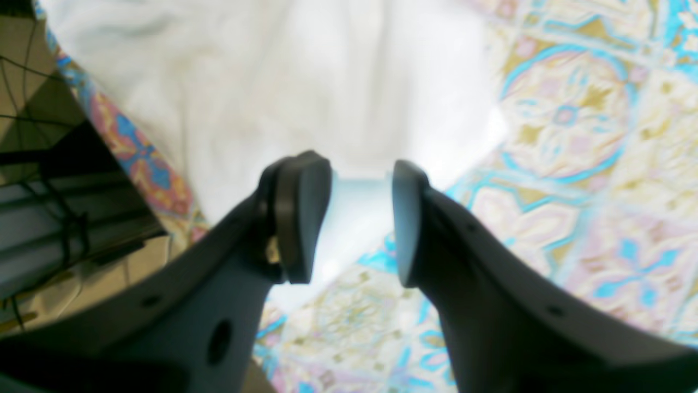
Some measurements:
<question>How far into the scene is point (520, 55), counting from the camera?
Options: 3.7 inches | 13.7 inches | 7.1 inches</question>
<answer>7.1 inches</answer>
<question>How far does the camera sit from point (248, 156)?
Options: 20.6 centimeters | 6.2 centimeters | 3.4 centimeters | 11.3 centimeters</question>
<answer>20.6 centimeters</answer>
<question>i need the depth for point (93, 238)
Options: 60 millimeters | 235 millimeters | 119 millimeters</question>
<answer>235 millimeters</answer>
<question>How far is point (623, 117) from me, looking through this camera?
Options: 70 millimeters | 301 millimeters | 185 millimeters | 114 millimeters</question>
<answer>185 millimeters</answer>
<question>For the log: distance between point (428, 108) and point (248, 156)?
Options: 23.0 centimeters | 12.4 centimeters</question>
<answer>12.4 centimeters</answer>
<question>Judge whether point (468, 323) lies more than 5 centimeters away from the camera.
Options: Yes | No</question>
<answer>Yes</answer>
